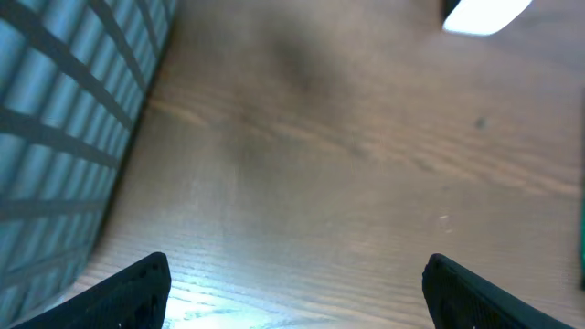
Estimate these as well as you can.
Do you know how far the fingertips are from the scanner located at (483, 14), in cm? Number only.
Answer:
43.2
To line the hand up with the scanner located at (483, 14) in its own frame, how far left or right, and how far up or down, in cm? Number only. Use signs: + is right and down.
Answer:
[24.0, -8.0]
